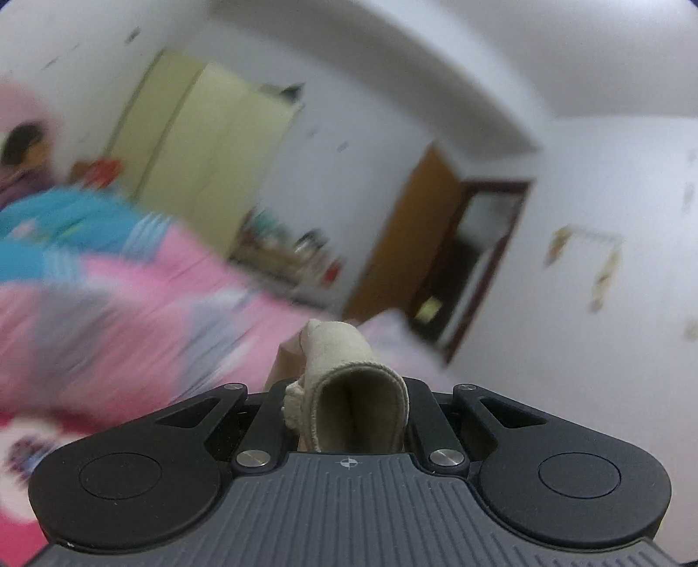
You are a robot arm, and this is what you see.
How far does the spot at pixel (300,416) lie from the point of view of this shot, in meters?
Approx. 0.078 m
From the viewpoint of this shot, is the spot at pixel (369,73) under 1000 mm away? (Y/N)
N
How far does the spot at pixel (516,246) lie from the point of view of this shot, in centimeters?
Approx. 208.0 cm
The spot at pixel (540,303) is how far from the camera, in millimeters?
Approx. 1772 mm
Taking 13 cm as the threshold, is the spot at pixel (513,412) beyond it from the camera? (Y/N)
N
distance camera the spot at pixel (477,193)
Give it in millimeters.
Approx. 2753 mm
